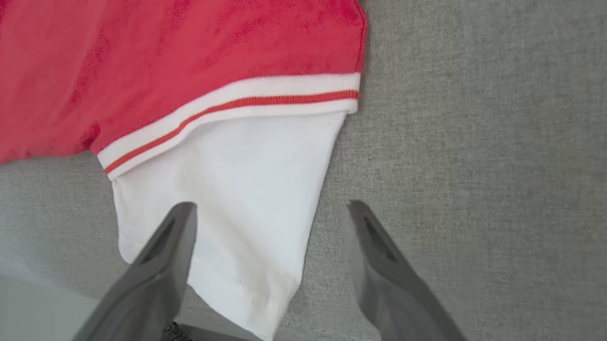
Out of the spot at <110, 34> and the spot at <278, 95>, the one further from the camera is the spot at <110, 34>.
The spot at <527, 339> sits 12.7 cm from the camera.
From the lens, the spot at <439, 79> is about 14.2 cm away.
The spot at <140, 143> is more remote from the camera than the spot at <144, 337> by 12.7 cm.
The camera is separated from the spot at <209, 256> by 18.2 cm.
